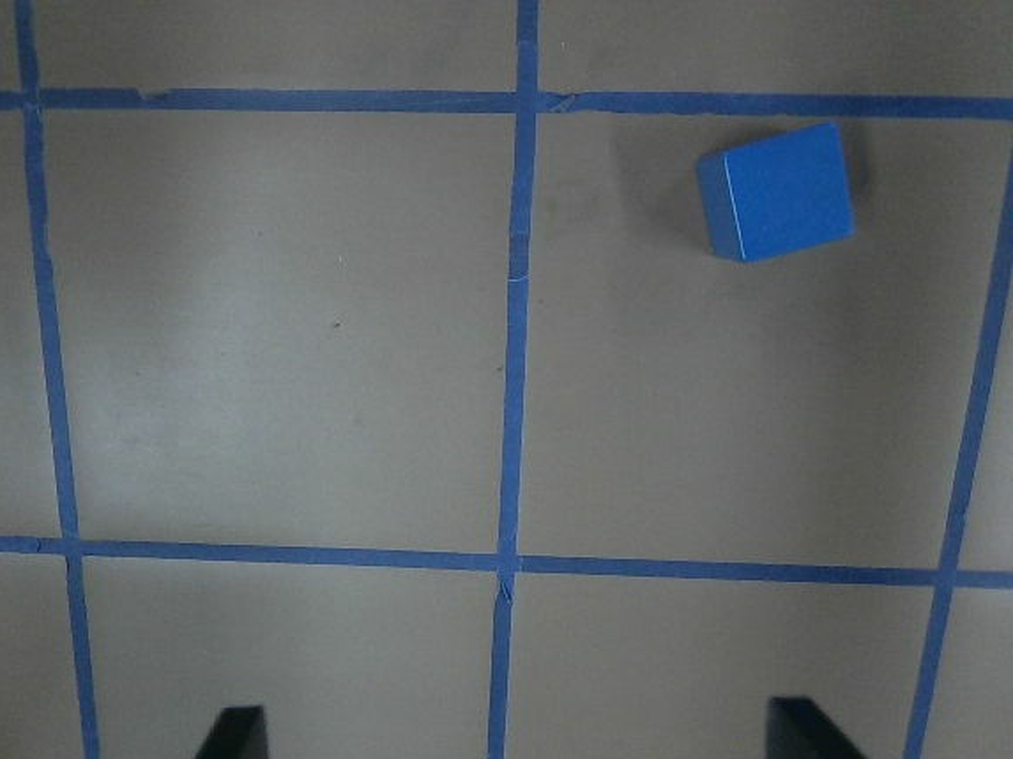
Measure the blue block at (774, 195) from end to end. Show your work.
Real size ≈ 6.2 cm
Edge pixels: (705, 214), (845, 177)
Apparent size = √((845 − 705)² + (214 − 177)²) = 145 px
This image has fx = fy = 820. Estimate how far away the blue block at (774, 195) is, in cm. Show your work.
Depth = focal length × real size ÷ apparent size = 820 × 6.2 ÷ 145 = 35.1 cm
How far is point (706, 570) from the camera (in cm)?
45.1
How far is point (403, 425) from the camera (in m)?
0.439
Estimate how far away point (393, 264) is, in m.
0.418
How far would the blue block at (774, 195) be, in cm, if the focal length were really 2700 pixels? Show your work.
Depth = focal length × real size ÷ apparent size = 2700 × 6.2 ÷ 145 = 115.4 cm
